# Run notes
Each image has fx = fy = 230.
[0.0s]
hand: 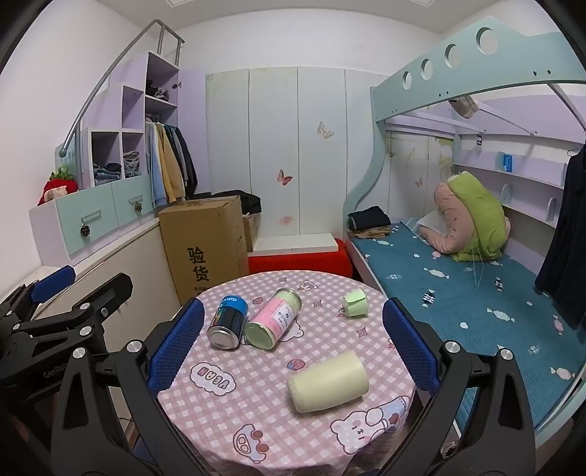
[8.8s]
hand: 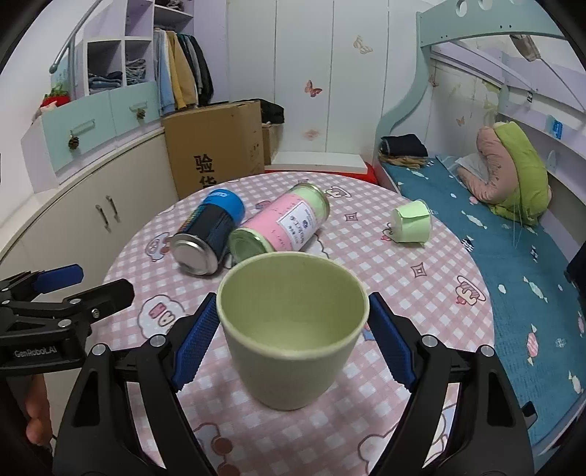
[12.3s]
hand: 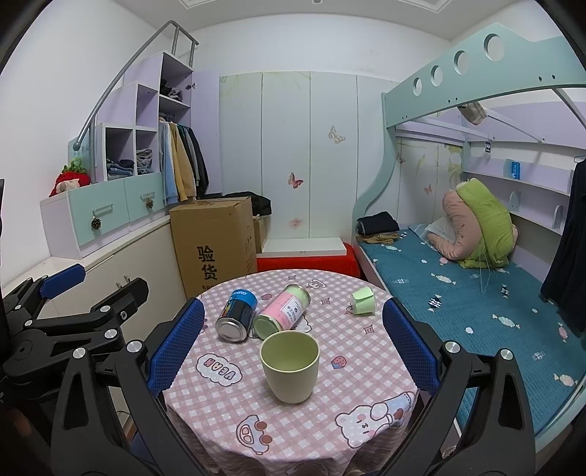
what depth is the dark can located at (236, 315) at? 16.2 inches
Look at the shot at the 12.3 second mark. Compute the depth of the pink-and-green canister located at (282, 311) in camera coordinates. 16.6 inches
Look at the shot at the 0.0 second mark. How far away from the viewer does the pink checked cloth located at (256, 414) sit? 10.5 inches
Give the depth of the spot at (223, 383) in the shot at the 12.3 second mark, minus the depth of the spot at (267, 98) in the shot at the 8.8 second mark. -44.4 inches
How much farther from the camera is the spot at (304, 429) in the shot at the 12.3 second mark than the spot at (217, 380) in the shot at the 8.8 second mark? 2.6 inches
